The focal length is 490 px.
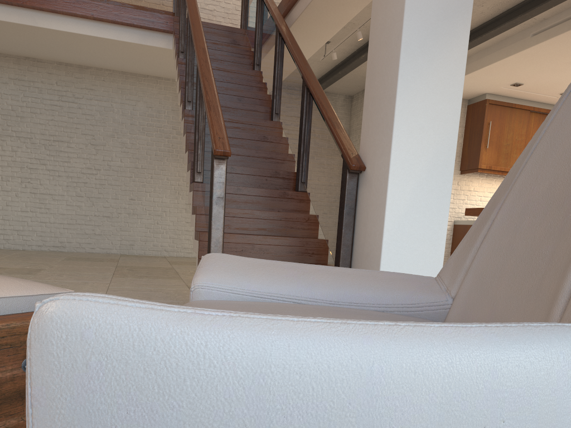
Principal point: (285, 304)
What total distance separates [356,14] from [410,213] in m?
3.25

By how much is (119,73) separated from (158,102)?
27.4 inches

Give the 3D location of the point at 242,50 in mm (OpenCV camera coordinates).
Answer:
(-550, -3229, 6186)

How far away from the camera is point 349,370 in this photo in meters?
0.44

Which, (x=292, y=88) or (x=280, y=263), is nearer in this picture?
(x=280, y=263)

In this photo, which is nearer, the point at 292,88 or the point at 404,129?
the point at 404,129

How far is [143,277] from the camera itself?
5.11 m

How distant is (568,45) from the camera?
5.41 metres

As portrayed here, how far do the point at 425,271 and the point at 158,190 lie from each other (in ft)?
19.9

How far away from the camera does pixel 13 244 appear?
24.9 feet

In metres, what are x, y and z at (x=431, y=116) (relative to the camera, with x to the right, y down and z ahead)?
(0.88, -1.13, 2.92)

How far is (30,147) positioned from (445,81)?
6.71 meters

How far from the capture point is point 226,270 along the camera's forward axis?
1266 millimetres

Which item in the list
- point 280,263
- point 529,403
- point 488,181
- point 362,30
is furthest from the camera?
point 488,181

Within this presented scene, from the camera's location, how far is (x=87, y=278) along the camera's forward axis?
4.68 metres

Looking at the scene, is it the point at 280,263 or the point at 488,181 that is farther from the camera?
the point at 488,181

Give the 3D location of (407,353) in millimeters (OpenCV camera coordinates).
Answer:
(115, 46, 458)

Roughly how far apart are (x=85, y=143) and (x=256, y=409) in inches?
326

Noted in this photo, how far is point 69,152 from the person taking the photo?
7586 millimetres

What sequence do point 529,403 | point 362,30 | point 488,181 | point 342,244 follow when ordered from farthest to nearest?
point 488,181, point 362,30, point 342,244, point 529,403

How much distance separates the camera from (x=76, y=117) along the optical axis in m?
7.54

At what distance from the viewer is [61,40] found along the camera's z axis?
21.1ft

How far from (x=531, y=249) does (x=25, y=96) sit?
27.2ft
